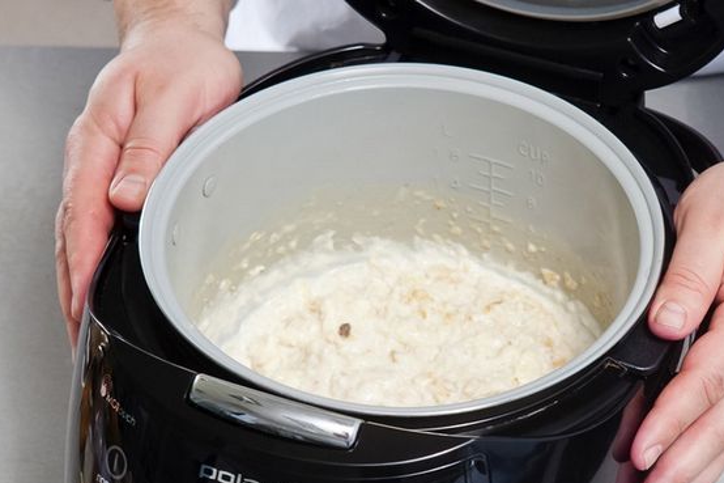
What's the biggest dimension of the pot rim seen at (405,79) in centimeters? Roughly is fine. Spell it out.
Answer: twenty-three centimetres
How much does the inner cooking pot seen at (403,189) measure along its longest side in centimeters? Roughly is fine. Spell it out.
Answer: twenty-four centimetres
